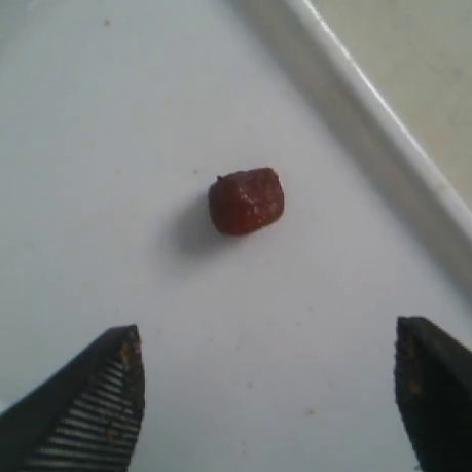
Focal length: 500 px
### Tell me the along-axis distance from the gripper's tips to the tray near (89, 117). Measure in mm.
About 74 millimetres.

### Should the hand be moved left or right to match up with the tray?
From what I can see, left.

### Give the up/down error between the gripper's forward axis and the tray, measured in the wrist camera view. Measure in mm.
Roughly 45 millimetres up.

